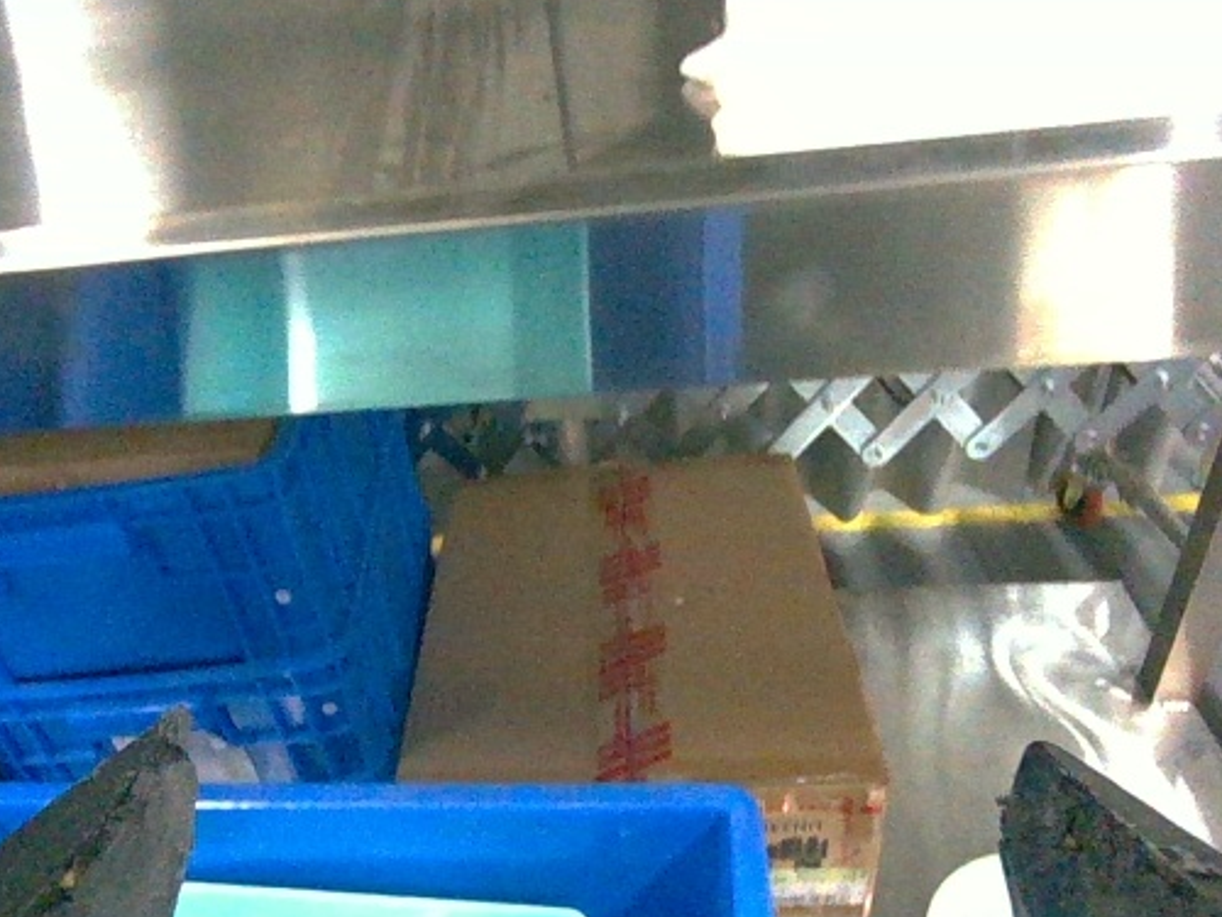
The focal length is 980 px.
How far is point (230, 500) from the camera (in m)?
0.617
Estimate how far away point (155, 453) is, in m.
0.639
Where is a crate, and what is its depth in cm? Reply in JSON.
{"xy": [228, 566], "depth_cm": 64.8}
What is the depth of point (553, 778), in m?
0.756
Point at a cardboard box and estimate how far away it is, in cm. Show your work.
Position in the image: (634, 624)
Edges: (429, 620), (864, 701)
Apparent size = sqrt((864 - 429)^2 + (701 - 620)^2) = 442 px
True size ≈ 38.8 cm
Distance from the camera = focal length * true size / apparent size = 980 * 38.8 / 442 = 86.0 cm
